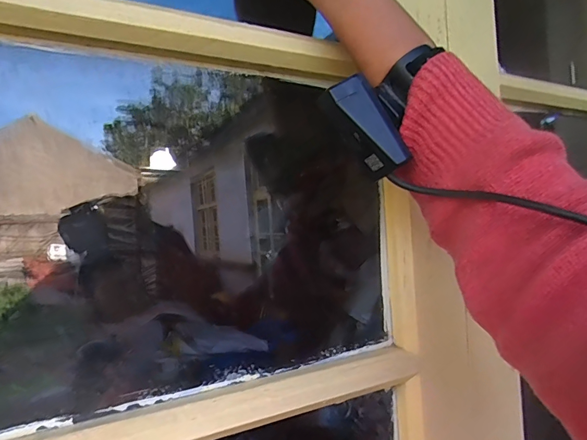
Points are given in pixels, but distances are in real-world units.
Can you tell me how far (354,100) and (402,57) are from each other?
0.153 feet

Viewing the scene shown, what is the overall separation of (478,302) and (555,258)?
0.058 m

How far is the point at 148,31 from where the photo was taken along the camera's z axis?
0.891 ft

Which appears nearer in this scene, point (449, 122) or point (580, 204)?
point (580, 204)

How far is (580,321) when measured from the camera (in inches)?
7.83

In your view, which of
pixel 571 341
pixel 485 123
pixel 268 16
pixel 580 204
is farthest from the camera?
pixel 268 16

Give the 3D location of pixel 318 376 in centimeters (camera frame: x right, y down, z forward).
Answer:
(2.0, 12.7, 32.5)

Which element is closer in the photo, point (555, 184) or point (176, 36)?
point (555, 184)

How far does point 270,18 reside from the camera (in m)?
0.400

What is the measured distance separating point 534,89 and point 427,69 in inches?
11.89

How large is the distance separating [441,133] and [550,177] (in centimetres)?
6.8

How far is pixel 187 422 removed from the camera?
27.1cm

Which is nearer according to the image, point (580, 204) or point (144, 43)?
point (580, 204)

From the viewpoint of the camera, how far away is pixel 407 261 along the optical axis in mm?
370

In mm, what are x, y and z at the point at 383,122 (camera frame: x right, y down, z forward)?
(61, -65, 268)

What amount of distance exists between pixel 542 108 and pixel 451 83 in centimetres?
33.4

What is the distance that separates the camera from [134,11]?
0.264 meters

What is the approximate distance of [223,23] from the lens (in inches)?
11.55

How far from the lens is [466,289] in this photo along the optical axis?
0.267 m

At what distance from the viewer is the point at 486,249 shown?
0.252 m

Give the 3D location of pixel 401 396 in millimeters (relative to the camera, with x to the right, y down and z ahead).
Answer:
(102, 167, 378)

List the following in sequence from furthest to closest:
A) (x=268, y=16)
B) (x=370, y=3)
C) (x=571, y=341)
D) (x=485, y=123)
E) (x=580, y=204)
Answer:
(x=268, y=16) > (x=370, y=3) > (x=485, y=123) > (x=580, y=204) > (x=571, y=341)

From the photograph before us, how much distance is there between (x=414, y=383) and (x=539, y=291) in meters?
0.190
